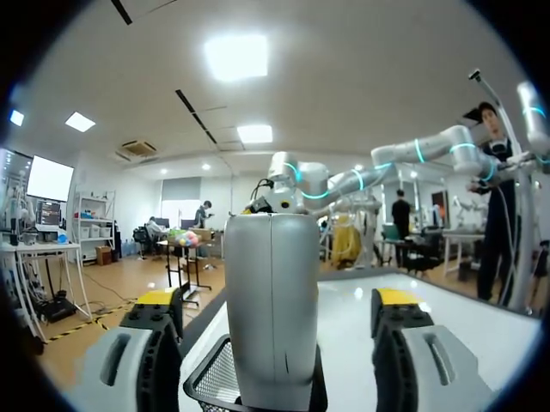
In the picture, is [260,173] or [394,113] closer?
[394,113]

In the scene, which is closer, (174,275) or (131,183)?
(174,275)

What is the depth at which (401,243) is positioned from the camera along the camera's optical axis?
1.77m

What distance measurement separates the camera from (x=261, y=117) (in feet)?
8.52

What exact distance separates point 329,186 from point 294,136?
9.751ft

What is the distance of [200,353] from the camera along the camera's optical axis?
18.9 centimetres

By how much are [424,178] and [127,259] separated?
26.943ft

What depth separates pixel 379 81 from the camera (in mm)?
1563

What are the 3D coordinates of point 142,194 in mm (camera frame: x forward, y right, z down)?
(4305, -4096, -548)

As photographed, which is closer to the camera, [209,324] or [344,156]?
[209,324]

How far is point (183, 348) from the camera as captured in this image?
0.19 metres

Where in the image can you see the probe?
[271, 257]

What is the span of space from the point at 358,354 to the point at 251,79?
241.0 cm

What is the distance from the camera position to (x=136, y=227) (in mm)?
4026

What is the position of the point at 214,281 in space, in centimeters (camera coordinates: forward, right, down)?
(283.8, -111.5, 119.5)

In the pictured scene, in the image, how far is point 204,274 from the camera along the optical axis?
3209mm

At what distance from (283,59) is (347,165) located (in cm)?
351.7

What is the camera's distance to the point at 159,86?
1.47 meters
